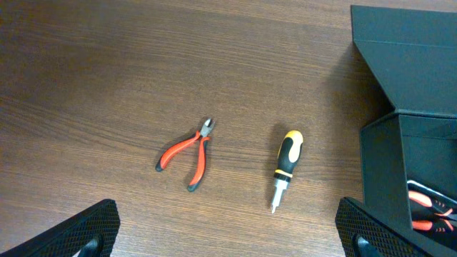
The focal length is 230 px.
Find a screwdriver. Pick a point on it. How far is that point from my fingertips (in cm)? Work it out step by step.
Where the fingertips would meet: at (226, 210), depth ≈ 9.5 cm
Screwdriver: at (287, 168), depth ≈ 32.0 cm
Forward = object depth − fingertip depth = 32.0 − 9.5 = 22.5 cm
Right of the fingertips ≈ 8.2 cm
Down from the fingertips ≈ 2.0 cm
Distance = √(forward² + right² + down²) = √(22.5² + 8.2² + 2.0²) = 24.0 cm
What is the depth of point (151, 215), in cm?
32.5
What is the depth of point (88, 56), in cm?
39.5
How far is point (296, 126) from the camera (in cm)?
36.4
